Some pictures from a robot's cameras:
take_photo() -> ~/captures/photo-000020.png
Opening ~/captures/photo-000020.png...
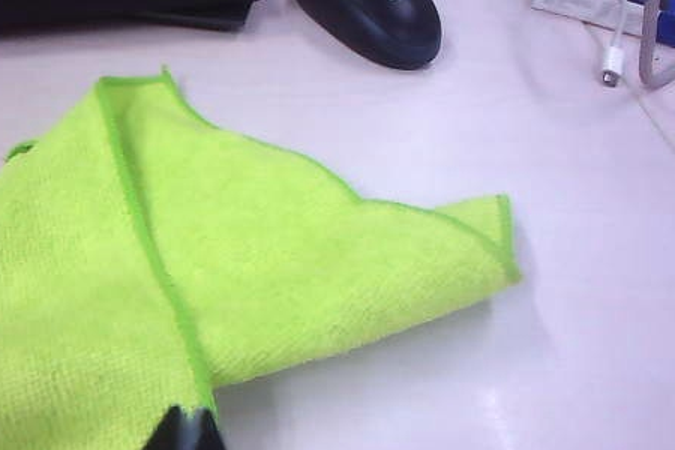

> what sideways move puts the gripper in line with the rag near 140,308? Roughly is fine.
Left by 3 cm
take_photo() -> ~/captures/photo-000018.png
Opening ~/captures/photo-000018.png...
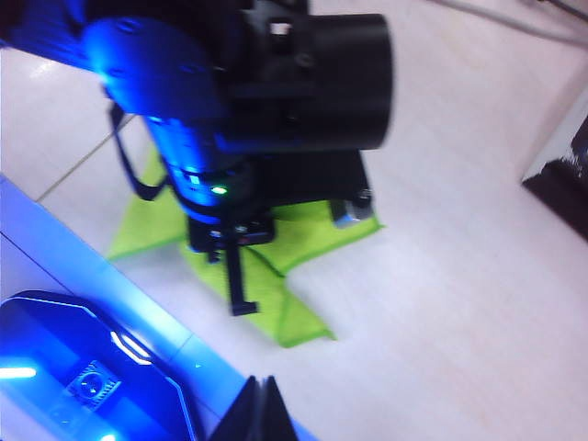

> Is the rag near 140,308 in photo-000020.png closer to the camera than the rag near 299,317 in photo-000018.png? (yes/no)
Yes
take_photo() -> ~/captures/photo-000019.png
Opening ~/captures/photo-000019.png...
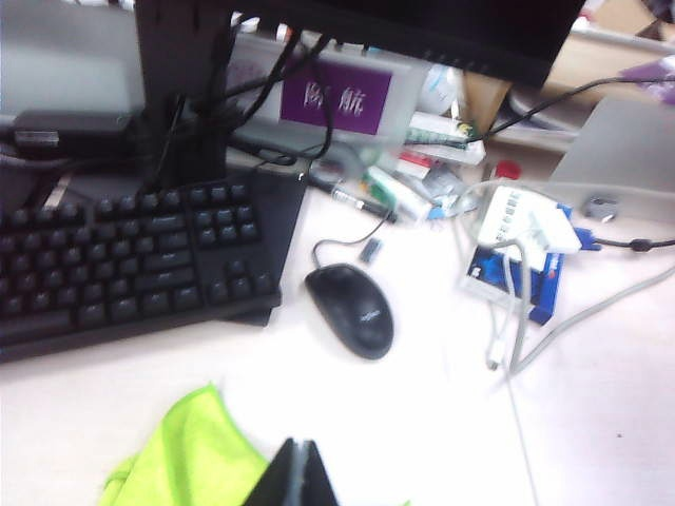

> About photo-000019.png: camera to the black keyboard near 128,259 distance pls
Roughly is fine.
Approximately 41 cm
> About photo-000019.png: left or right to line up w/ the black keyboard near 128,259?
Left
